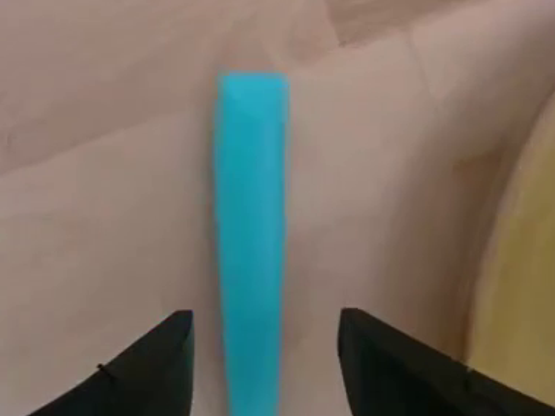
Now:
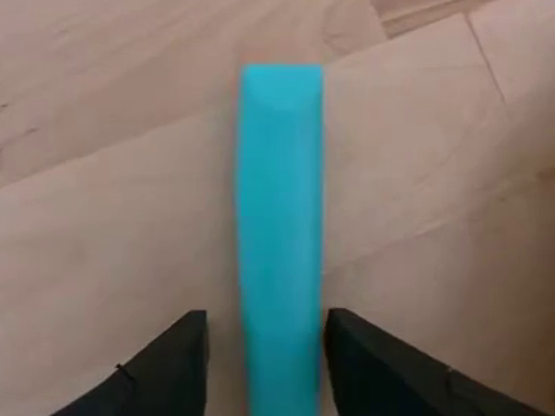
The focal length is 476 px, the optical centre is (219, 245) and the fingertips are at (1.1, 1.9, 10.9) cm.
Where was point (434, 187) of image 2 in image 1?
[374, 174]
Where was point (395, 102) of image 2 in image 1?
[344, 101]
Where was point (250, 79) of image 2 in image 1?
[227, 86]
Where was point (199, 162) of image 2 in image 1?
[183, 152]
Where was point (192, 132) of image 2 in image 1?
[176, 127]
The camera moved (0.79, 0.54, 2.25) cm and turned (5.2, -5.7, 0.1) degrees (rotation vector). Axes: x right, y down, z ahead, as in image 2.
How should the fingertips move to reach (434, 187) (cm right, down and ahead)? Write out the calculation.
Match in image 1: (374, 174)
Lens distortion: small
Without the rotation = (374, 174) rotated by (-5.2, 5.7, -0.1) degrees = (426, 216)
Shift in y = 216 - 187 = 29 px
Pixels from centre = 216 - 245 = -29 px
Depth = (focal length × move down - pixels from centre × move ahead) / shift = (476 × 0.54 - (-29) × 2.25) / 29 = (257.04 - (-65.25)) / 29 = 322.29 / 29 = 11.1 cm
Right of the camera = (x - centre x) × depth / focal length = (434 - 219) × 11.1 / 476 = 5.0 cm
Down from the camera = (y - centre y) × depth / focal length = (187 - 245) × 11.1 / 476 = -1.4 cm
From the fingertips = (right, down, depth) - fingertips = (5.0, -1.4, 11.1) - (1.1, 1.9, 10.9) = (3.9, -3.3, 0.2) cm
Between the fingers? no
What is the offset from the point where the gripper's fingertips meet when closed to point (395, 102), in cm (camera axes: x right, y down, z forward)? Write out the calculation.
Match in image 1: (344, 101)
Lens distortion: small
Without the rotation = (344, 101) rotated by (-5.2, 5.7, -0.1) degrees = (392, 143)
Shift in y = 143 - 102 = 41 px
Pixels from centre = 143 - 245 = -102 px
Depth = (focal length × move down - pixels from centre × move ahead) / shift = (476 × 0.54 - (-102) × 2.25) / 41 = (257.04 - (-229.5)) / 41 = 486.54 / 41 = 11.9 cm
Right of the camera = (x - centre x) × depth / focal length = (395 - 219) × 11.9 / 476 = 4.4 cm
Down from the camera = (y - centre y) × depth / focal length = (102 - 245) × 11.9 / 476 = -3.6 cm
From the fingertips = (right, down, depth) - fingertips = (4.4, -3.6, 11.9) - (1.1, 1.9, 10.9) = (3.3, -5.5, 1.0) cm
Between the fingers? no
